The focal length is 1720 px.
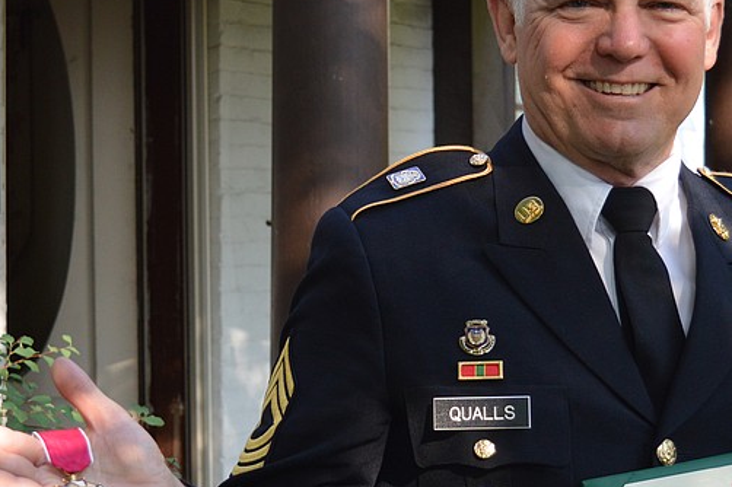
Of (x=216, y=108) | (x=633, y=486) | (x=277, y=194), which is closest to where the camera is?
(x=633, y=486)

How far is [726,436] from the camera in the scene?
1.99m

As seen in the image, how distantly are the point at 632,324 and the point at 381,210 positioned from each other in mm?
324

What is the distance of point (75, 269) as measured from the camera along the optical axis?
7.25 meters

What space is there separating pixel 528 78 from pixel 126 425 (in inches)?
25.9

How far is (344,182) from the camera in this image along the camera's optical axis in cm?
431

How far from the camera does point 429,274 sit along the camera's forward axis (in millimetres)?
2007

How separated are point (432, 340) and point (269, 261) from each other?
5.78 meters

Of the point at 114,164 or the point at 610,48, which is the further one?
the point at 114,164

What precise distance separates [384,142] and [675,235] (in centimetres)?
235

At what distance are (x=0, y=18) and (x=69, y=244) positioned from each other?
1.26 meters

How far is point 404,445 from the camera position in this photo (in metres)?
1.97

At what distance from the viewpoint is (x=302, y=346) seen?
6.46 feet

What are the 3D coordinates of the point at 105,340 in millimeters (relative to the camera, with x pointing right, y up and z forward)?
(-1109, -413, 7291)

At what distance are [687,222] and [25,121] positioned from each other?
5.47 m

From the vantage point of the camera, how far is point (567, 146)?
203 centimetres

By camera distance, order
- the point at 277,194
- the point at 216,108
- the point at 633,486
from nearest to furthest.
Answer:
the point at 633,486, the point at 277,194, the point at 216,108

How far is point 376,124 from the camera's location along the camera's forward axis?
14.4 feet

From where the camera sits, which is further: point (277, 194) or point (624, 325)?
point (277, 194)

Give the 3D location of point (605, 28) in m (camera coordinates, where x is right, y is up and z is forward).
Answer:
(0.27, 0.24, 1.93)

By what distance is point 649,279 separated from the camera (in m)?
2.02

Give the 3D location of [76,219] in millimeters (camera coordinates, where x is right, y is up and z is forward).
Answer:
(-1225, 102, 7238)

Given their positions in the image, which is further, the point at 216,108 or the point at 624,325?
the point at 216,108
